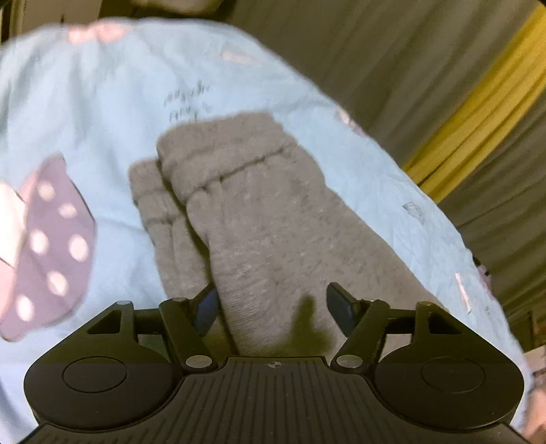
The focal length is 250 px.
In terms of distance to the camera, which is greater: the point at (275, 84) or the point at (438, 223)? the point at (438, 223)
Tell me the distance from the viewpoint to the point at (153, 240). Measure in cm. approx. 16.0 cm
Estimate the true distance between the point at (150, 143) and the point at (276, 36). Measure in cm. approx. 122.3 cm
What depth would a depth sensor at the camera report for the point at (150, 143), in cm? approx. 20.5 cm
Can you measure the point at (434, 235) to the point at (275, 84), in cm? approx. 39.5 cm
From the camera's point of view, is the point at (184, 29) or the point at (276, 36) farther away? the point at (276, 36)
